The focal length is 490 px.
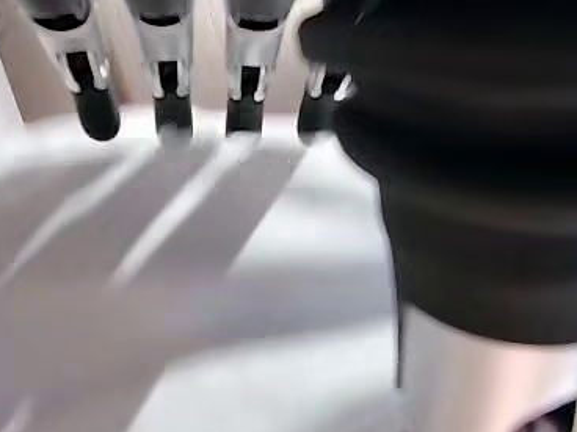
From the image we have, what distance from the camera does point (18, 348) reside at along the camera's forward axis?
0.129m

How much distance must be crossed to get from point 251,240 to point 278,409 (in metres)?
0.056

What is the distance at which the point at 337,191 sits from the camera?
0.558 feet

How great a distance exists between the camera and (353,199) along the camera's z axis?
0.554 feet

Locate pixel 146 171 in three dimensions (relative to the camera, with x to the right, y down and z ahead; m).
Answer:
(-0.049, -0.016, 0.168)

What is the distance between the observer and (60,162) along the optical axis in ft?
0.542

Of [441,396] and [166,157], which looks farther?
[166,157]

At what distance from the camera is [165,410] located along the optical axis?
0.125m

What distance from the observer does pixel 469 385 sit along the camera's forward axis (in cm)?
6.8

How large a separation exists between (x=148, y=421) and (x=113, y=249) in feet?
0.192

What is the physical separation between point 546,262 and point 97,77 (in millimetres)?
129

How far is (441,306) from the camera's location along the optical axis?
65mm

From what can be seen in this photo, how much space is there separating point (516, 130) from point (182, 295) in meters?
0.116

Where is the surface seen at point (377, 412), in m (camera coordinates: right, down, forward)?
(0.025, 0.054, 0.131)

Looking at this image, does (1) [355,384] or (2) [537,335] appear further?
(1) [355,384]

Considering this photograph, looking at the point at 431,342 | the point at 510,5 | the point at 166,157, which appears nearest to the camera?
the point at 510,5

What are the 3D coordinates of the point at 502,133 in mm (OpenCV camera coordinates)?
(21, -8, 53)

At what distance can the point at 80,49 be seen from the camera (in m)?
0.132

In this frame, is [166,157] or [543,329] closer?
[543,329]

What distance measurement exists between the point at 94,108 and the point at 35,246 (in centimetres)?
4.8

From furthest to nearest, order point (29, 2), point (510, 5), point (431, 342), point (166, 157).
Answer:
point (166, 157) > point (29, 2) > point (431, 342) > point (510, 5)

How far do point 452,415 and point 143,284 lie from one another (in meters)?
0.105

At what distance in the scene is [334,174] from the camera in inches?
6.81
